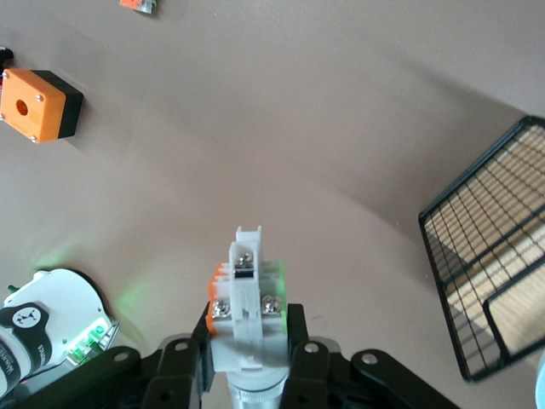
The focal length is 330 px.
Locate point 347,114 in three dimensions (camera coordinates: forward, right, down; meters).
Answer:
(0.394, 0.087, -0.112)

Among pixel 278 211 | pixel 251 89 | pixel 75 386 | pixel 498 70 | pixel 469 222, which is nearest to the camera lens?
pixel 75 386

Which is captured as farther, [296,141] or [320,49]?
[296,141]

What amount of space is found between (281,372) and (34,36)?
591 millimetres

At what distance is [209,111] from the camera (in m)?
0.444

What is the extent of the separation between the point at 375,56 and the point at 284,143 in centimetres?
14.5

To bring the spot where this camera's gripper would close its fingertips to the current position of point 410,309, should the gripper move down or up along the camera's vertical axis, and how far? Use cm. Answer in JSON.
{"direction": "down", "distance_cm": 8.1}

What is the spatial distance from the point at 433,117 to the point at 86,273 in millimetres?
653

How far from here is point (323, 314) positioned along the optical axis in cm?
50.8

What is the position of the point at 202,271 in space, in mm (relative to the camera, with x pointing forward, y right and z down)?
(549, -121, 105)

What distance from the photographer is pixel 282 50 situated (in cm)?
38.9

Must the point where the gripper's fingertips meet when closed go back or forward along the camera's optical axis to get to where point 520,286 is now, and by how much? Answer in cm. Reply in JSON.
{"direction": "forward", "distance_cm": 4.7}

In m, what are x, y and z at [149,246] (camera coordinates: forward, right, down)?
(0.564, -0.216, 0.066)

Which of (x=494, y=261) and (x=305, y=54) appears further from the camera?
(x=305, y=54)

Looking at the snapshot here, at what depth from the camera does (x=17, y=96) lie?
0.452 metres

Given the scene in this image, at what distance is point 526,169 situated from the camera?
0.291 m

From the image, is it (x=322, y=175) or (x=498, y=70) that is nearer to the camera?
(x=498, y=70)

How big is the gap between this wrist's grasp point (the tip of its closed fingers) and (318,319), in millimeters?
376

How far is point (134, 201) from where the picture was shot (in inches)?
21.21

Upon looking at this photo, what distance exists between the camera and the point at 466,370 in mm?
202

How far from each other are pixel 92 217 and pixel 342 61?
48.6 centimetres

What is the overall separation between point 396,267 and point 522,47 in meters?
0.280

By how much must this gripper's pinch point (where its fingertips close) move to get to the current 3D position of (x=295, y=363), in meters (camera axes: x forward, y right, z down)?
(-0.056, 0.017, -0.011)

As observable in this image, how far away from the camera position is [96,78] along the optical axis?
47.7 centimetres

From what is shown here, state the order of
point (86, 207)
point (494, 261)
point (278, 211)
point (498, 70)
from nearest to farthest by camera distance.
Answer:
point (494, 261) < point (498, 70) < point (278, 211) < point (86, 207)

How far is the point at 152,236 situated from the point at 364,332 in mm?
375

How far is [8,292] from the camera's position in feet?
2.427
